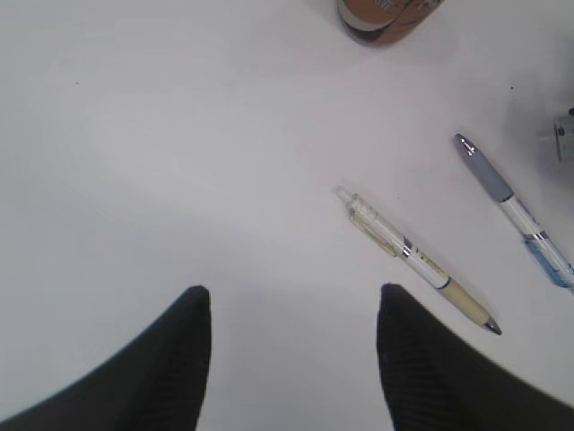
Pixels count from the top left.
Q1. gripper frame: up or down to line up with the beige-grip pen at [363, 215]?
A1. The gripper should go down.

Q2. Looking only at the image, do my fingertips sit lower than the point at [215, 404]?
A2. No.

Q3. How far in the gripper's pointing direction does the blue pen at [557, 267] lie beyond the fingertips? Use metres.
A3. Still 0.176 metres.

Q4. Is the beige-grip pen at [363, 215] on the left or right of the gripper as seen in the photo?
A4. From what I can see, right.

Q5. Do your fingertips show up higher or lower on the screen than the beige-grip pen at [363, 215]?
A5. In the photo, the fingertips appear lower than the beige-grip pen at [363, 215].

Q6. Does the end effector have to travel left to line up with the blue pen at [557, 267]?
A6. no

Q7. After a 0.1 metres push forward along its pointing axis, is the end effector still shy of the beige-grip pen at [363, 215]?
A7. yes

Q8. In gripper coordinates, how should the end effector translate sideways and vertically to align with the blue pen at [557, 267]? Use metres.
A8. It's 0.187 metres right and 0.084 metres down.

